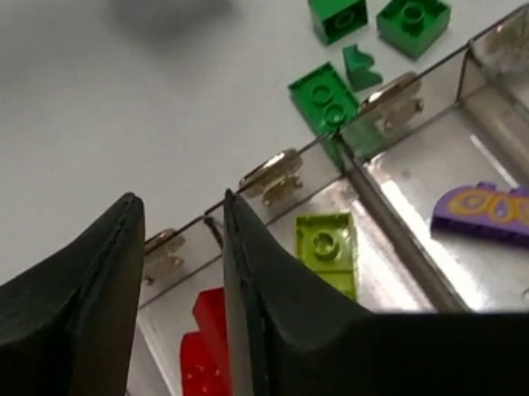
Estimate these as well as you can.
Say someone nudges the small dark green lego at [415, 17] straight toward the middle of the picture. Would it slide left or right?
left

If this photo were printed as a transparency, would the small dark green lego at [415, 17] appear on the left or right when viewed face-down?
left

